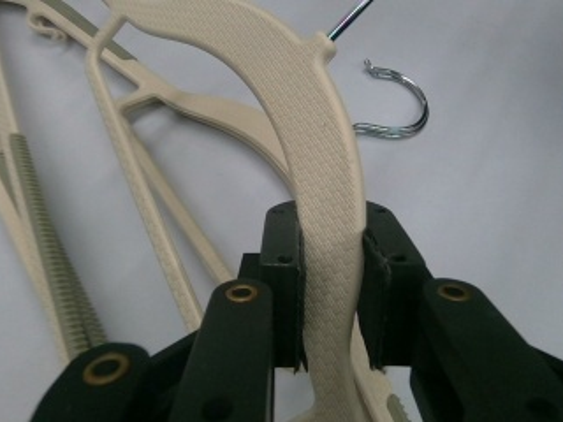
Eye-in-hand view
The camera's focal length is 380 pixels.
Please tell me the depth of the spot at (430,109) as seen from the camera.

21.0 centimeters

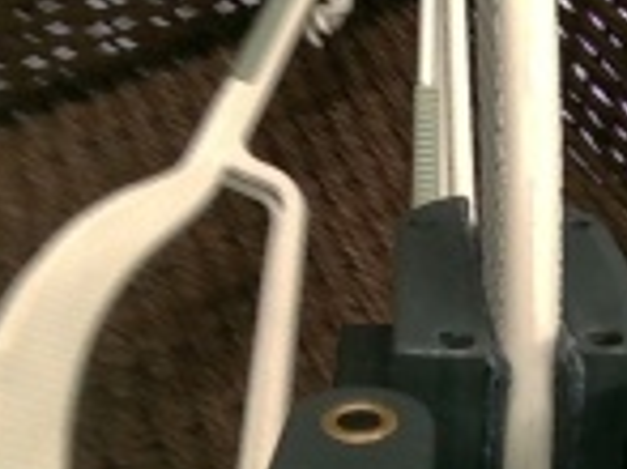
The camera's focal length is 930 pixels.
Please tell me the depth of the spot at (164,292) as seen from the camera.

28.8 centimeters

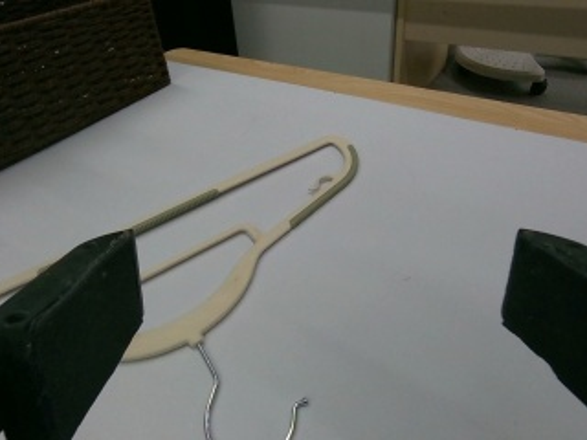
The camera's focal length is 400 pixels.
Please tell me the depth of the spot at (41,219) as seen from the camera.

33.8 centimeters

